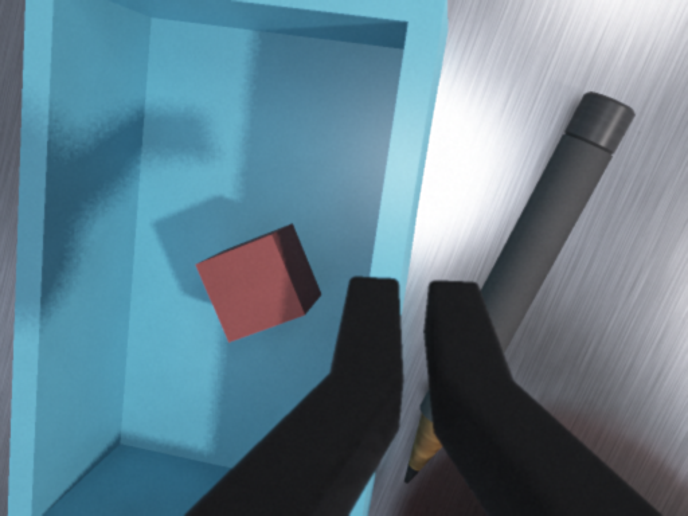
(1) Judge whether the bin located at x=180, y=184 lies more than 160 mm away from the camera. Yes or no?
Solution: Yes.
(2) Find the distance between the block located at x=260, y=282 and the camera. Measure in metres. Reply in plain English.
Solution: The block located at x=260, y=282 has a depth from the camera of 0.200 m.
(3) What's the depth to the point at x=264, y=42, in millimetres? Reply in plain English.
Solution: In camera coordinates, the point at x=264, y=42 has a depth of 213 mm.
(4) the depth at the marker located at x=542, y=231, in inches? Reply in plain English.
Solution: The z-distance from the camera to the marker located at x=542, y=231 is 7.7 in.
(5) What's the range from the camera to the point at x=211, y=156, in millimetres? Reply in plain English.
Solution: The camera is separated from the point at x=211, y=156 by 223 mm.
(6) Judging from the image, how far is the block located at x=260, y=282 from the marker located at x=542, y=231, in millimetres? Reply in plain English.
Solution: In the real scene, the block located at x=260, y=282 and the marker located at x=542, y=231 are separated by 88 mm, point to point.
